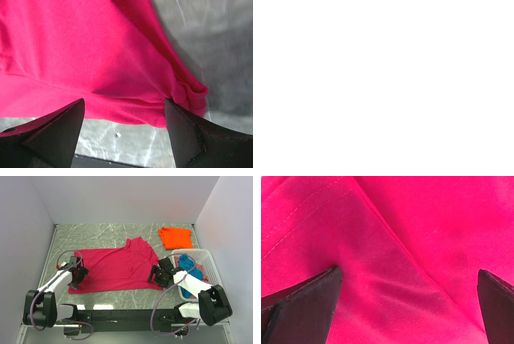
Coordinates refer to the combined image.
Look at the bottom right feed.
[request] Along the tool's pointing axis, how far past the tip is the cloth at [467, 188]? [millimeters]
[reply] 38 mm
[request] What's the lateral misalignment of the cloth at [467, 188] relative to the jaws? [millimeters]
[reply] right 36 mm
